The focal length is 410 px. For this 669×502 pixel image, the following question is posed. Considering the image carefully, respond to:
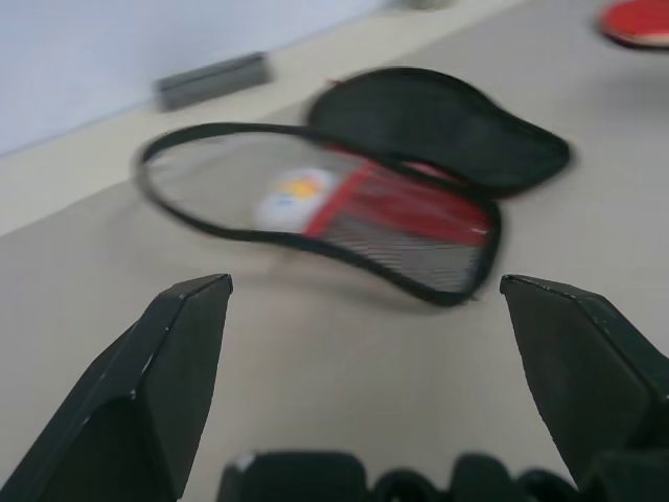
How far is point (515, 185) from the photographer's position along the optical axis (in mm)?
322

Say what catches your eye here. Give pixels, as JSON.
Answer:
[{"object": "case", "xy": [439, 119]}]

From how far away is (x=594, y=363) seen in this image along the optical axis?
0.226ft

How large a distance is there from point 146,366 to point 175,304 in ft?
0.05

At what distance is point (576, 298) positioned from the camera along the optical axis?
2.99 inches

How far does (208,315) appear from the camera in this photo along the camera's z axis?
8.5cm

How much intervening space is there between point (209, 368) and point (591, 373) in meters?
0.07

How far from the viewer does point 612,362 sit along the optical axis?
6.5 centimetres

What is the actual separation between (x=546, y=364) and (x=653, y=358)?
0.02 metres

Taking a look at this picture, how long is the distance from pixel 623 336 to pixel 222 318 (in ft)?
0.26

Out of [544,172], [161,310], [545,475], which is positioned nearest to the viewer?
[545,475]

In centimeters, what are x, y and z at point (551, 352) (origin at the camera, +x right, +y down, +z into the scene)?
(4.2, 2.0, 8.2)

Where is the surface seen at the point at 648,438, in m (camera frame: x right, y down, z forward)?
(0.045, 0.026, 0.059)

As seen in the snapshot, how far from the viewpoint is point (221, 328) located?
9.5 centimetres

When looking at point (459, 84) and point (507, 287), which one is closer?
point (507, 287)

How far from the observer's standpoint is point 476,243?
28.2 centimetres

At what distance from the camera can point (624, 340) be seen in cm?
6.6

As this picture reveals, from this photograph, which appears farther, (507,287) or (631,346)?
(507,287)
